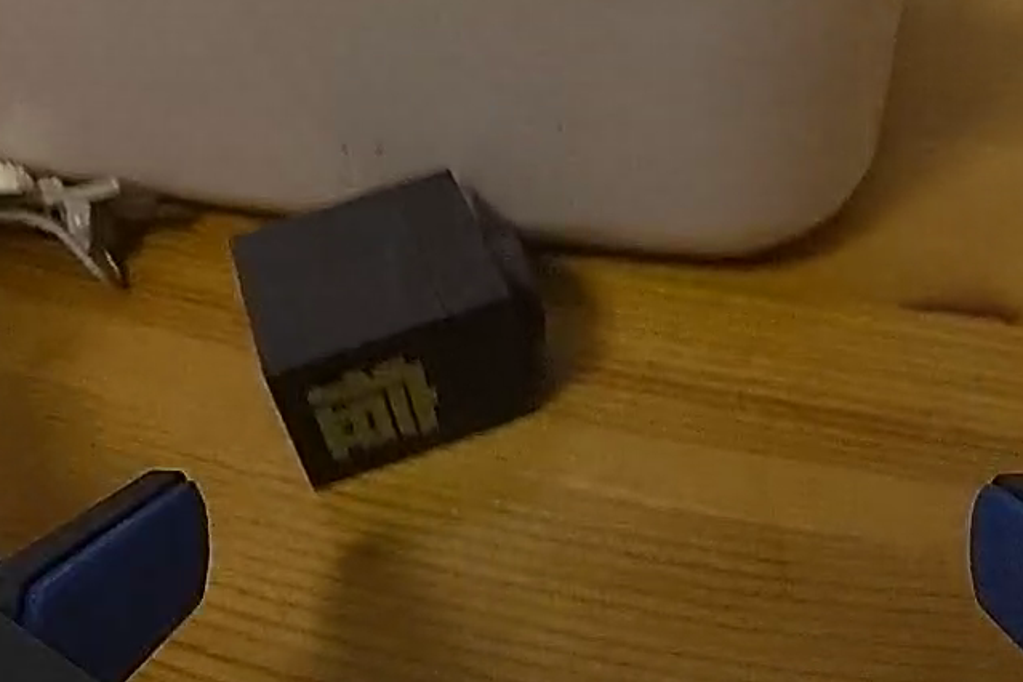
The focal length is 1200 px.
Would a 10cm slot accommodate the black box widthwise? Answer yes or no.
Yes
